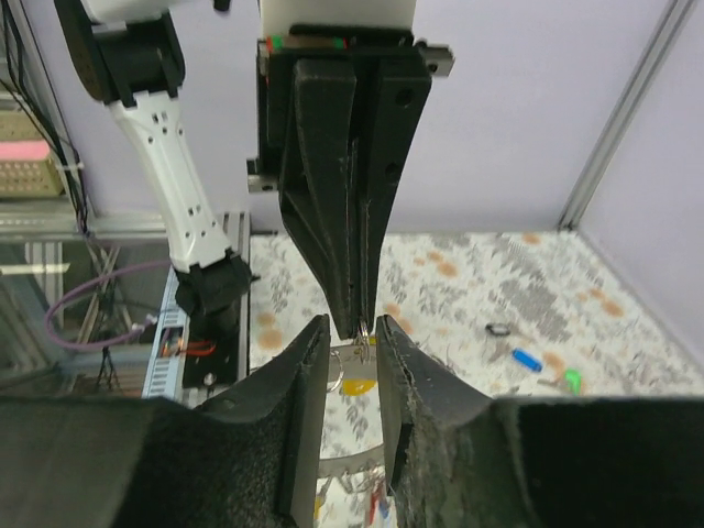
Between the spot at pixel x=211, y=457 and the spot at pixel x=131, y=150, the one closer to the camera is the spot at pixel x=211, y=457.
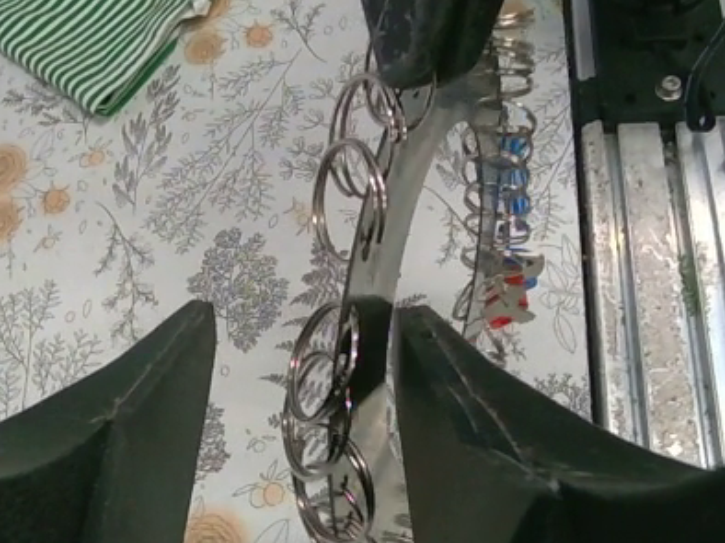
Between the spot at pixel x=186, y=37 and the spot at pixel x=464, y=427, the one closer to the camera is the spot at pixel x=464, y=427.
